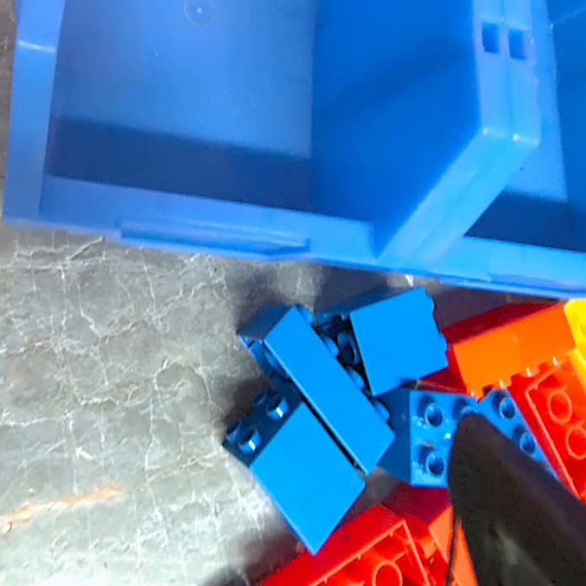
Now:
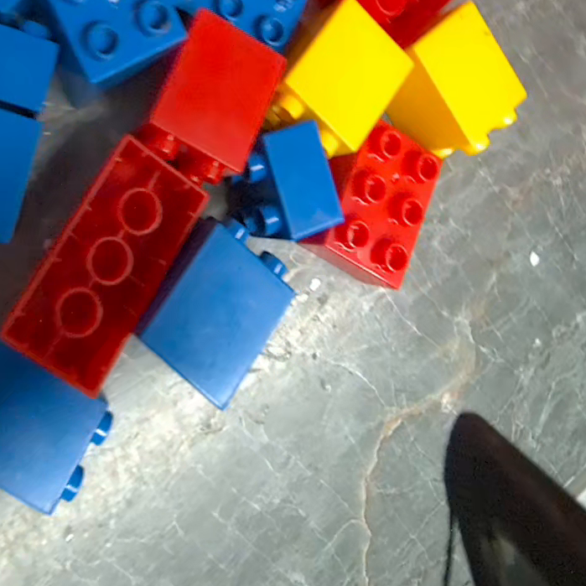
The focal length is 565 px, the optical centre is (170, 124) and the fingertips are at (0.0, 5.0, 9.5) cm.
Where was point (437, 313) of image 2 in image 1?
out of view
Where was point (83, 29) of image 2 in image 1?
[424, 446]
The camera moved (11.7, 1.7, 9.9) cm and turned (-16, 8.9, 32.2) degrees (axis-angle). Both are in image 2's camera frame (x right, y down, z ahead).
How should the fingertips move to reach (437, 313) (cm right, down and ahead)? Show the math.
In image 1: out of view, so can't triangulate
Depth: about 21.8 cm
Right of the camera: about 10.3 cm
Down from the camera: about 6.8 cm
Offset = (right, down, depth) - fingertips = (10.3, 6.8, 21.8) - (0.0, 5.0, 9.5) = (10.3, 1.8, 12.3) cm
Between the fingers? no
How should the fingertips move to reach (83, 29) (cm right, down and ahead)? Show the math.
In image 1: (424, 446)
Lens distortion: small
Corrected for the turn = (424, 446) rotated by (16, -8.9, -32.2) degrees = (386, 123)
Shift in x = 386 - 83 = 303 px
Pixels from centre = 386 - 170 = 216 px
Depth = (focal length * move right - pixels from centre * move ahead) / shift = (565 * 11.7 - 216 * 9.9) / 303 = (6610.5 - 2138.4) / 303 = 4472.1 / 303 = 14.8 cm
Right of the camera: about -2.3 cm
Down from the camera: about -2.3 cm
Offset = (right, down, depth) - fingertips = (-2.3, -2.3, 14.8) - (0.0, 5.0, 9.5) = (-2.3, -7.3, 5.3) cm
Between the fingers? no
